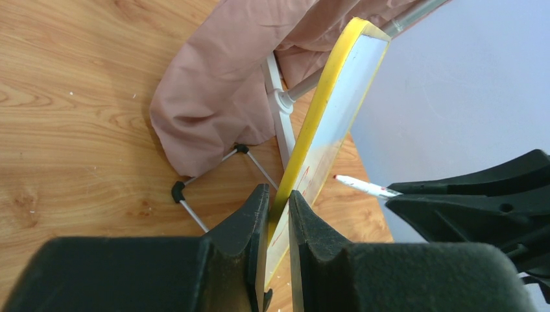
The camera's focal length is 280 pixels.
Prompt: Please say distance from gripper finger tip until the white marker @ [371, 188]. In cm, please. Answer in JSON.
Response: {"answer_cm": 11.4}

